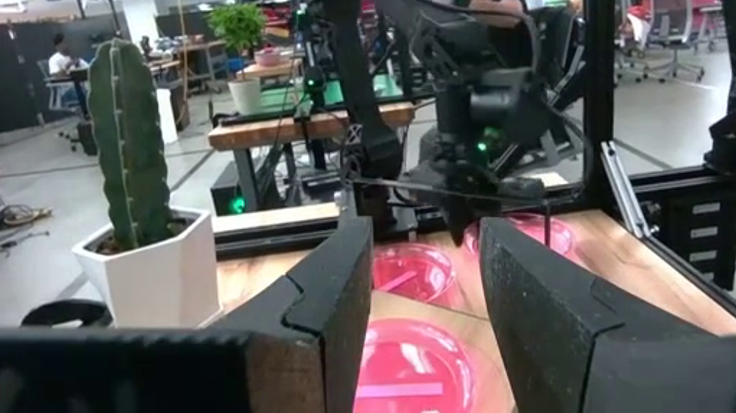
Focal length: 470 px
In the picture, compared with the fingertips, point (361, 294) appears lower.
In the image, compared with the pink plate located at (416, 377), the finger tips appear higher.
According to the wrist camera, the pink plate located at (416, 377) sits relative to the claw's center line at 25.6 cm down.
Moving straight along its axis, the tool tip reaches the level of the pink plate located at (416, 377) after 21.1 cm.
